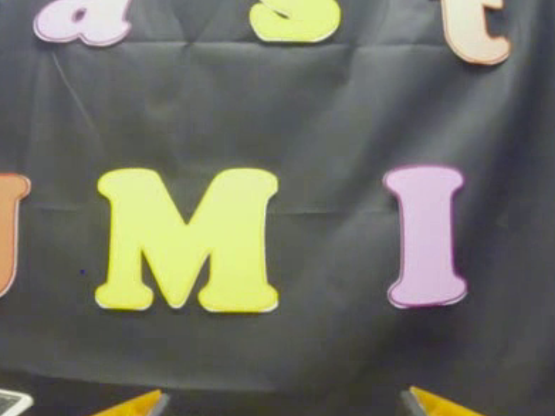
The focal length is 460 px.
Depth estimate for point column 547, row 9, please. (Unit: cm)
93.9
From the camera, how far is point column 312, row 297? (Unit: cm)
84.9
distance from camera to point column 135, row 168? (Unit: cm)
88.2
Could you estimate how far point column 494, row 242 is from the camera? (Unit: cm)
87.6
